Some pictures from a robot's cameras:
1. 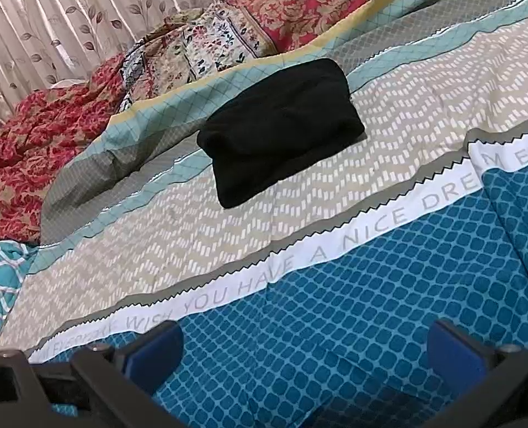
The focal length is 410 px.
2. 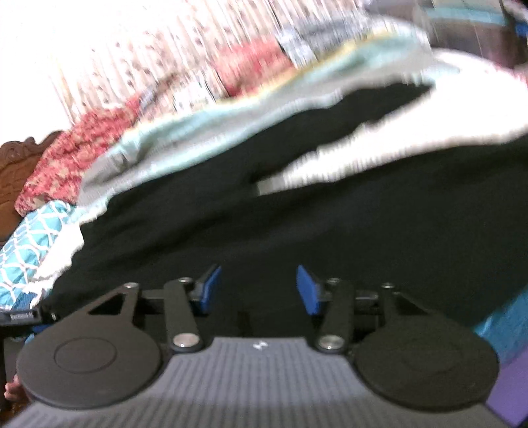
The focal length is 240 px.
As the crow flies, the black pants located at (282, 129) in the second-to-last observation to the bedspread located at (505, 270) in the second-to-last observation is 32 cm.
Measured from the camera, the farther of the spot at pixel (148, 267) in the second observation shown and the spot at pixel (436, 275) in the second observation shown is the spot at pixel (148, 267) in the second observation shown.
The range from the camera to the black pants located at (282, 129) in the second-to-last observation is 48 cm.
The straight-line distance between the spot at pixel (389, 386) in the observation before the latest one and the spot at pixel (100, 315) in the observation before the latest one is 37 cm.
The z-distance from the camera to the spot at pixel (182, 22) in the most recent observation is 97 cm.
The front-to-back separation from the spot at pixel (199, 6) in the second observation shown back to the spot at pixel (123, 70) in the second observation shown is 18 cm.
